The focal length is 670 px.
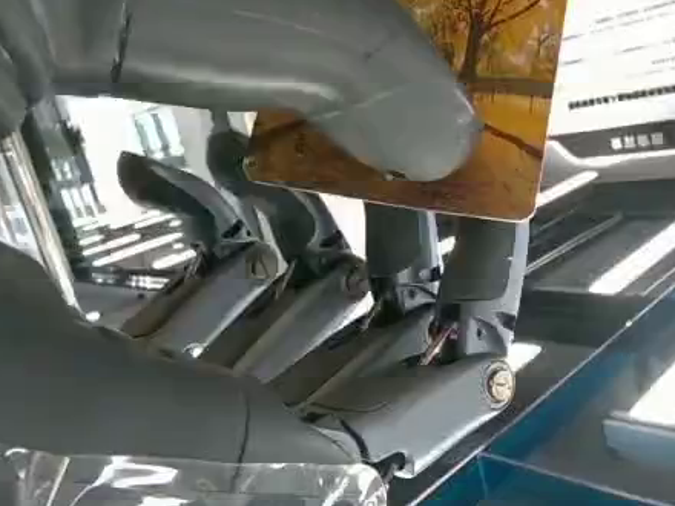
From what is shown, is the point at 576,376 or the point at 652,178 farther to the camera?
the point at 652,178

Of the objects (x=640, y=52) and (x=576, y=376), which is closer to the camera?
(x=576, y=376)

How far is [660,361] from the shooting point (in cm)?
350.9

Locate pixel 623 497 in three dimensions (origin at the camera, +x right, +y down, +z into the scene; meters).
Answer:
(0.939, 0.811, 2.073)

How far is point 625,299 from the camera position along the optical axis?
3.942 metres

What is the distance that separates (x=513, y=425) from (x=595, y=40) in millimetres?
5907

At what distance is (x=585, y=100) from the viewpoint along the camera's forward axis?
7479 millimetres

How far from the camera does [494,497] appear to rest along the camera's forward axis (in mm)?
2546

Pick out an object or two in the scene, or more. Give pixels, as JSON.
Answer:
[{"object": "orange autumn-scene hotel card", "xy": [442, 31]}]

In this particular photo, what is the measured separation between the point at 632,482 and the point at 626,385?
0.841m

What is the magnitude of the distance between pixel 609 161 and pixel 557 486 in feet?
20.251

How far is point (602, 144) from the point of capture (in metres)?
7.531

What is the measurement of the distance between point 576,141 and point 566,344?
4466 millimetres

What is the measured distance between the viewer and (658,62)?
6.755 m

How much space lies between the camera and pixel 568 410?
115.09 inches

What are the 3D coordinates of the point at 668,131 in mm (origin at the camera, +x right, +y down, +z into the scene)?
(3730, -1382, 6967)

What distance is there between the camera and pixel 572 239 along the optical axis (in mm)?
6579
